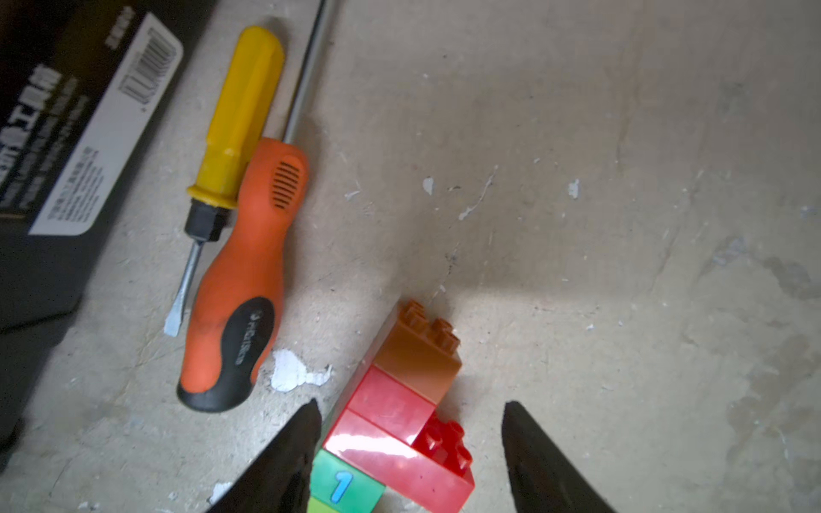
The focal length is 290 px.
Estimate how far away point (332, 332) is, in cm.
14.5
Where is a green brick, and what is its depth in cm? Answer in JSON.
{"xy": [352, 492], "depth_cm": 12.1}
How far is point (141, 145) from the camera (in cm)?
12.7
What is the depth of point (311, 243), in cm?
14.0
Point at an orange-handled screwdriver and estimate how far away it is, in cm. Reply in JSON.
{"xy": [237, 303], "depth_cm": 11.2}
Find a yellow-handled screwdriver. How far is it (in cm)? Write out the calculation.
Location: (258, 61)
Edge pixels: (166, 333), (268, 31)
Apparent span = √((268 − 166)² + (333 − 31)²) = 319 px
Real span ≈ 13.1 cm
Distance = focal length × real span ÷ apparent span = 290 × 13.1 ÷ 319 = 11.9 cm
